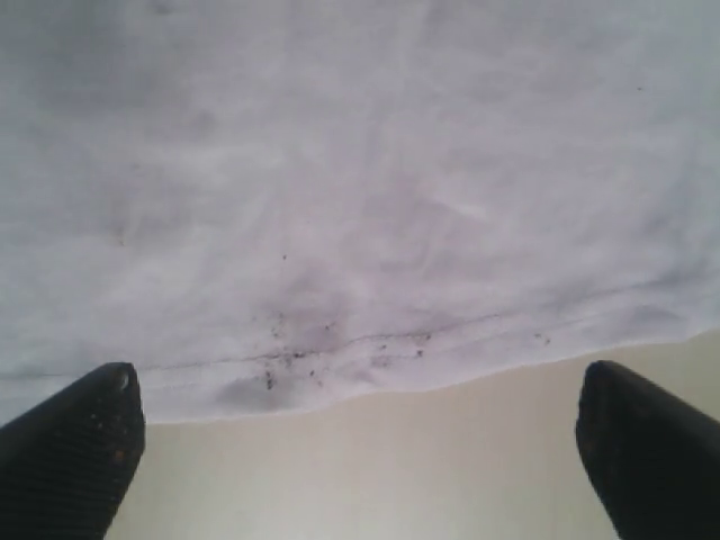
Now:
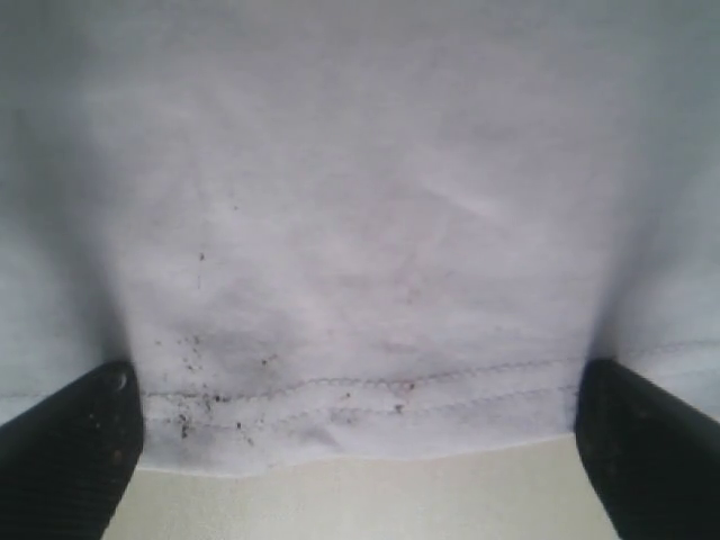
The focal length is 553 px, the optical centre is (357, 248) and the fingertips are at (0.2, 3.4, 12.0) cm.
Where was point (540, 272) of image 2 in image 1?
[512, 252]
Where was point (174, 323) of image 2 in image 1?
[265, 305]
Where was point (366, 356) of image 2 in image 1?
[396, 318]
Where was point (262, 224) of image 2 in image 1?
[324, 232]
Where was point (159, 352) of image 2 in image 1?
[254, 326]
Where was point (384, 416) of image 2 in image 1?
[409, 359]
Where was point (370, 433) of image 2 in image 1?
[400, 372]
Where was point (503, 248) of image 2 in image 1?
[487, 237]
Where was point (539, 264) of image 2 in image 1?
[511, 247]
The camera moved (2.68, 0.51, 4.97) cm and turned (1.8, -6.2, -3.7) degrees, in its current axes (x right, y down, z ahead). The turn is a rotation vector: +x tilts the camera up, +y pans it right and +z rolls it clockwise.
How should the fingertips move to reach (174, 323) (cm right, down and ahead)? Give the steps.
Match in image 1: (265, 305)
Lens distortion: small
With the camera's turn undone = (265, 305) rotated by (-1.8, 6.2, 3.7) degrees = (321, 318)
Parallax in x = 321 - 174 = 147 px
Pixels from centre = 321 - 357 = -36 px
Depth = (focal length * move right - pixels from centre * move ahead) / parallax = (553 * 2.68 - (-36) * 4.97) / 147 = (1482.04 - (-178.92)) / 147 = 1660.96 / 147 = 11.3 cm
Right of the camera = (x - centre x) * depth / focal length = (174 - 357) * 11.3 / 553 = -3.7 cm
Down from the camera = (y - centre y) * depth / focal length = (323 - 248) * 11.3 / 553 = 1.5 cm
Offset = (right, down, depth) - fingertips = (-3.7, 1.5, 11.3) - (0.2, 3.4, 12.0) = (-3.9, -1.9, -0.7) cm
Between the fingers? no
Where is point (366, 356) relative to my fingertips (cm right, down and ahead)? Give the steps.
Match in image 1: (396, 318)
Lens distortion: small
With the camera's turn undone = (396, 318) rotated by (-1.8, 6.2, 3.7) degrees = (452, 341)
Parallax in x = 452 - 366 = 86 px
Pixels from centre = 452 - 357 = 95 px
Depth = (focal length * move right - pixels from centre * move ahead) / parallax = (553 * 2.68 - 95 * 4.97) / 86 = (1482.04 - 472.15) / 86 = 1009.89 / 86 = 11.7 cm
Right of the camera = (x - centre x) * depth / focal length = (366 - 357) * 11.7 / 553 = 0.2 cm
Down from the camera = (y - centre y) * depth / focal length = (356 - 248) * 11.7 / 553 = 2.3 cm
Offset = (right, down, depth) - fingertips = (0.2, 2.3, 11.7) - (0.2, 3.4, 12.0) = (0.0, -1.1, -0.3) cm
Between the fingers? maybe
